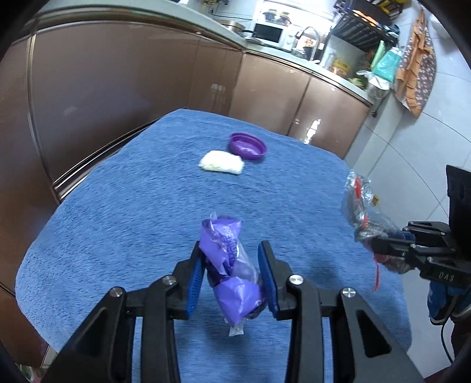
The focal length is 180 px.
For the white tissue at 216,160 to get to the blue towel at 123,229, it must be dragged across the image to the left.
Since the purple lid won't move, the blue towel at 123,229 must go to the right in the image to meet it.
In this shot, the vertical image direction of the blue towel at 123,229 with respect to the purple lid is down.
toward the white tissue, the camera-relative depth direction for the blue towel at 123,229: farther
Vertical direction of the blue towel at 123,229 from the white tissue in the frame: down
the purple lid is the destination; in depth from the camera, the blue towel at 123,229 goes farther
